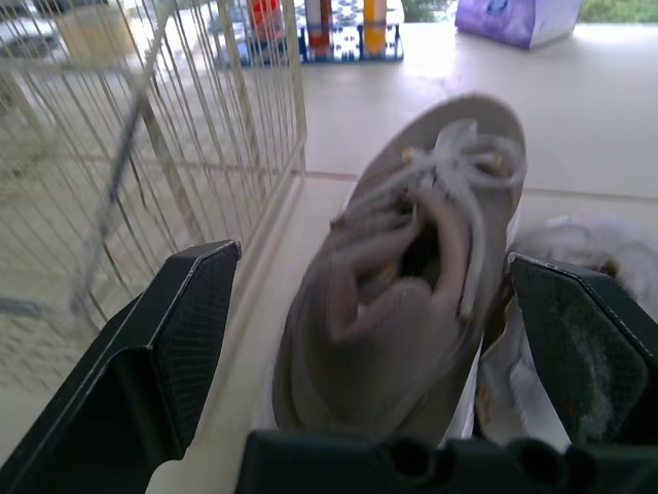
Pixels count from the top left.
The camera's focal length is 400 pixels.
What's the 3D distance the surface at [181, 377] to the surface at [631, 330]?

2.9 inches

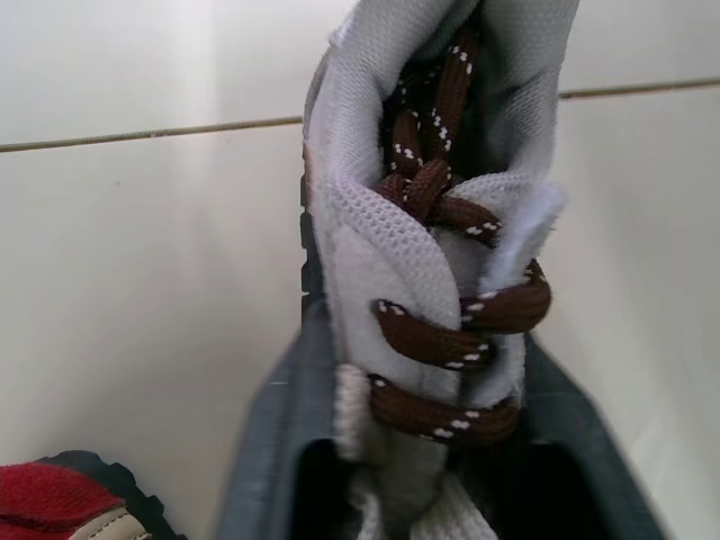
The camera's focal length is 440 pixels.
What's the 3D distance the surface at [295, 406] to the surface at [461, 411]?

0.9 inches

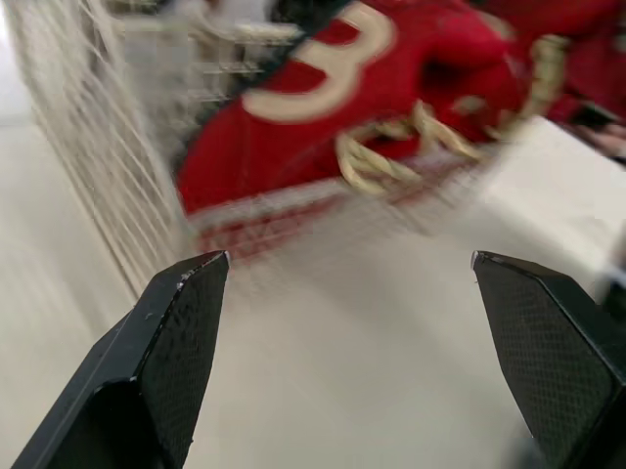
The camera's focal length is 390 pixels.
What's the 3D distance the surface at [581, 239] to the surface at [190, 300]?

17.9 inches

